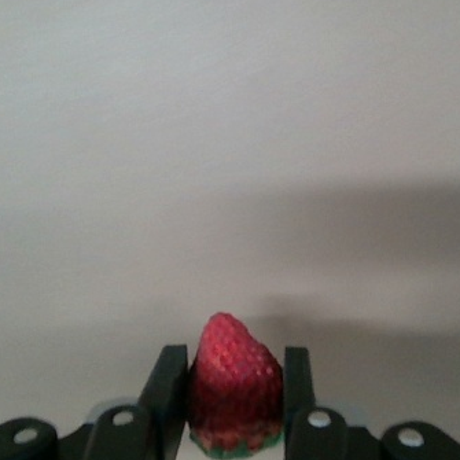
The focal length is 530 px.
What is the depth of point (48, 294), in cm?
21.5
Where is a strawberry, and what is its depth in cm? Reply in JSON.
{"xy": [234, 396], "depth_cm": 13.9}
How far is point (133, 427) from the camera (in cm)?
11.4
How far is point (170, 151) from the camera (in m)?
0.203
